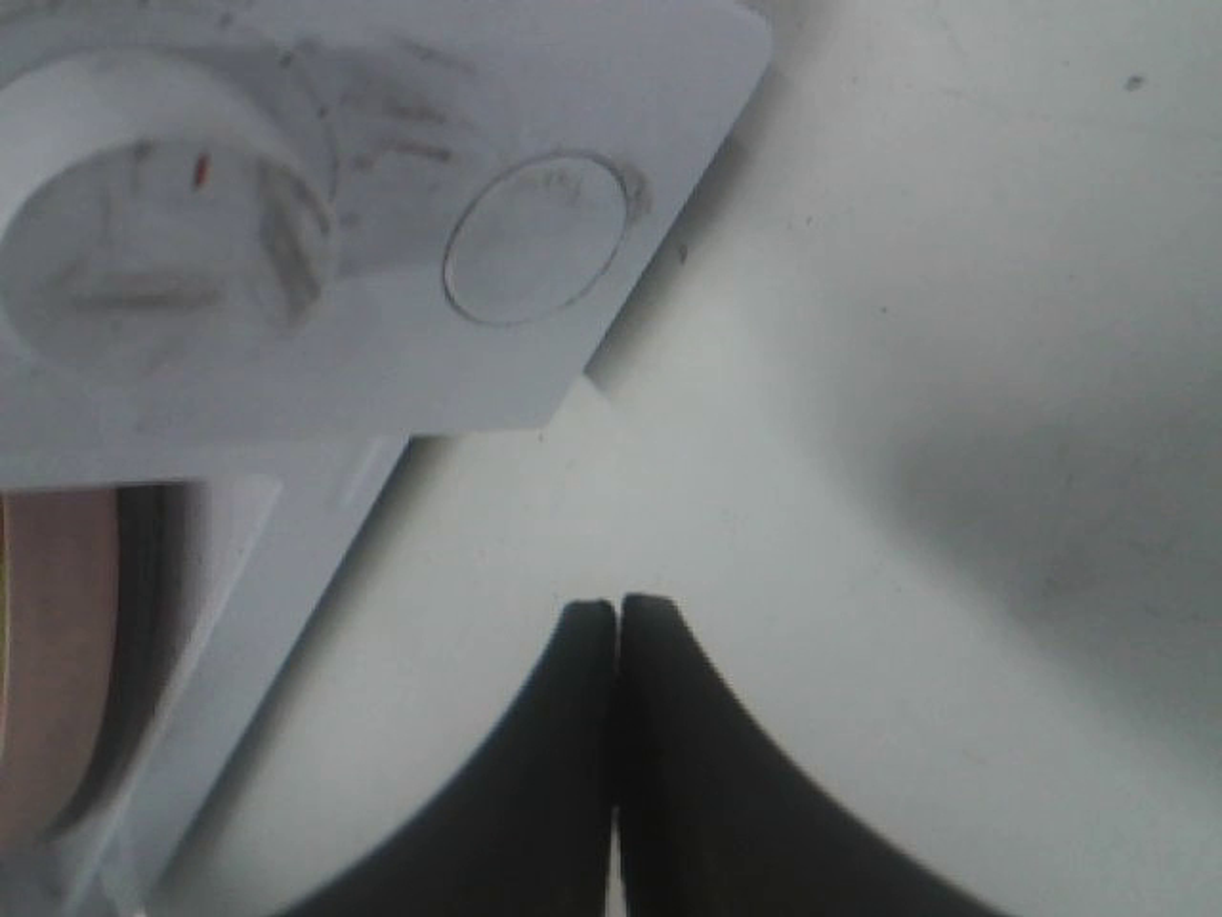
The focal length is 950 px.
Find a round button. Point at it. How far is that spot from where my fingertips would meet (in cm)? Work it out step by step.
Where the fingertips would meet: pixel (611, 669), depth: about 12.0 cm
Round button: pixel (537, 239), depth: about 16.1 cm
Ahead = object depth - fingertip depth = 16.1 - 12.0 = 4.1 cm
Right of the fingertips: about -1.2 cm
Down from the fingertips: about -6.2 cm
Straight-line distance = sqrt(ahead^2 + right^2 + down^2) = sqrt(4.1^2 + (-1.2)^2 + (-6.2)^2) = 7.5 cm
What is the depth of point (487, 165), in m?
0.143
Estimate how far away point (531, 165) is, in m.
0.148
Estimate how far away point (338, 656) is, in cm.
29.2
